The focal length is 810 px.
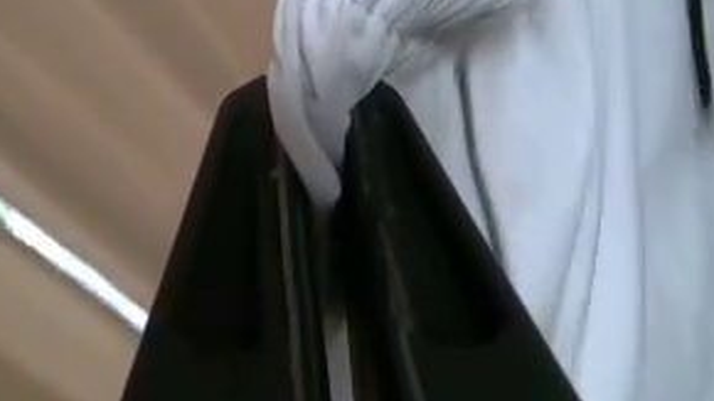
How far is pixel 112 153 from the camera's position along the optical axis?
0.824 metres

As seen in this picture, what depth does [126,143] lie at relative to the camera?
0.838 m

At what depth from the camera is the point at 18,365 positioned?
86.3 cm

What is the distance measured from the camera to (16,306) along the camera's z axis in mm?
805

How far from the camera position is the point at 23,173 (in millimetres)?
738

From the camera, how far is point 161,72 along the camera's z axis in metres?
0.838
